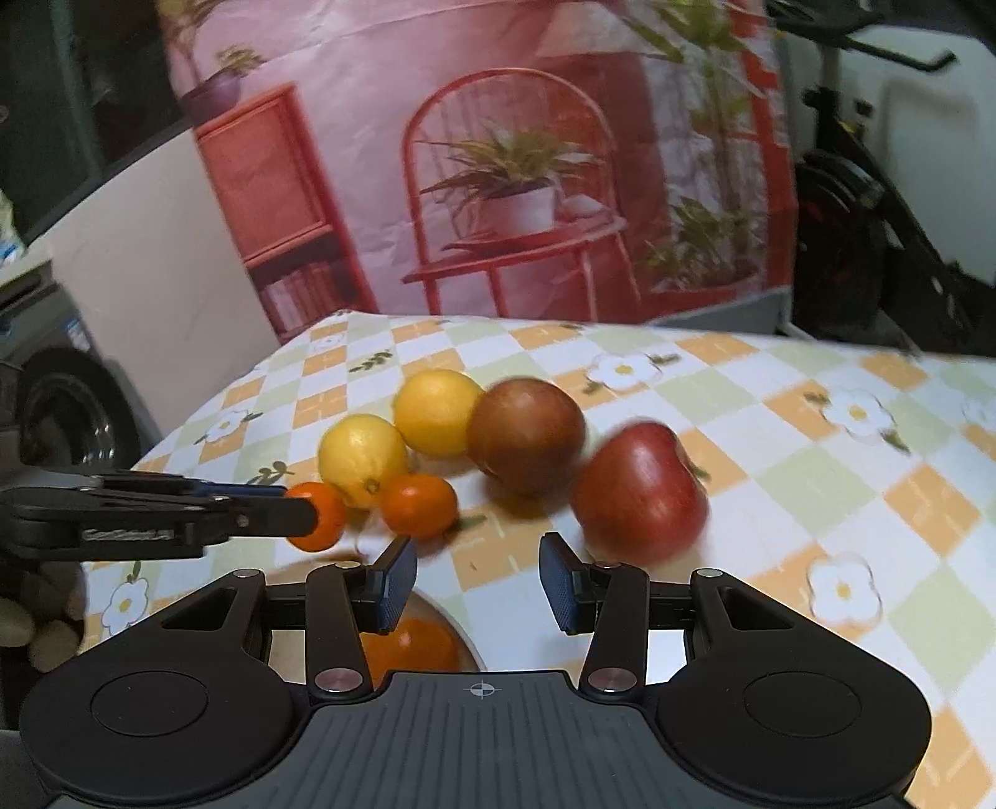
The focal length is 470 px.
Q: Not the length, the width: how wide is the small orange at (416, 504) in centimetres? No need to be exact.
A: 4
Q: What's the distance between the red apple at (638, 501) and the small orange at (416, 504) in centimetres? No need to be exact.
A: 11
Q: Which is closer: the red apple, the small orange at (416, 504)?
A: red apple
